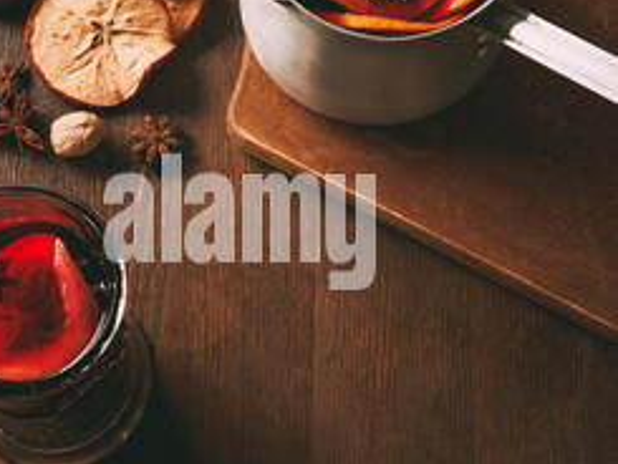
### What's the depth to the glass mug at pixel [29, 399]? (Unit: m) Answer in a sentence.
The distance between the lens and the glass mug at pixel [29, 399] is 0.635 m.

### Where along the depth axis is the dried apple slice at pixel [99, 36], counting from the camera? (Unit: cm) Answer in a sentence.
The distance between the lens and the dried apple slice at pixel [99, 36] is 72.9 cm.

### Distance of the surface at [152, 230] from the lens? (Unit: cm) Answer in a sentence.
The distance between the lens and the surface at [152, 230] is 72.7 cm.

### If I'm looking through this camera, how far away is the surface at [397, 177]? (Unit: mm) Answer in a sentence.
In camera coordinates, the surface at [397, 177] has a depth of 706 mm.

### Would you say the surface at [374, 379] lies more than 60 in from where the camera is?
nope

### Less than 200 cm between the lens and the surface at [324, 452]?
yep

